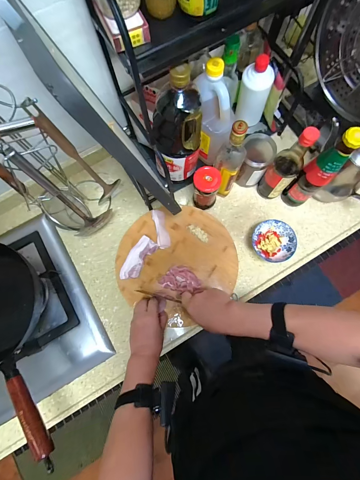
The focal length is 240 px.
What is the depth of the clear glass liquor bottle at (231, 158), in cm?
56.9
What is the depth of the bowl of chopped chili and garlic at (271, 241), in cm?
62.9
